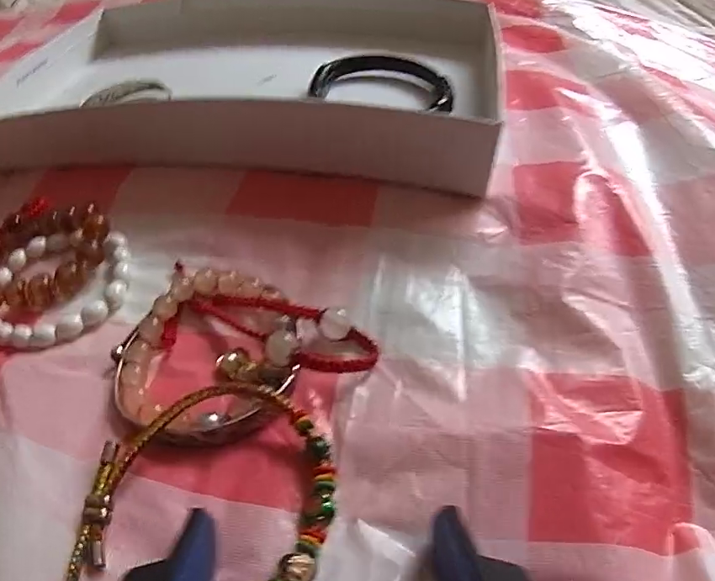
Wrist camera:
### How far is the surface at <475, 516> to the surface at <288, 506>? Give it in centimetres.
4.6

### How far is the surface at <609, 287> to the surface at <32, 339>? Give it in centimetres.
20.2

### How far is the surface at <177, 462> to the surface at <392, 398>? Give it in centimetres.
6.2

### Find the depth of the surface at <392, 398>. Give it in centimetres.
14.2

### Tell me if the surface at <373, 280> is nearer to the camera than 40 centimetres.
yes

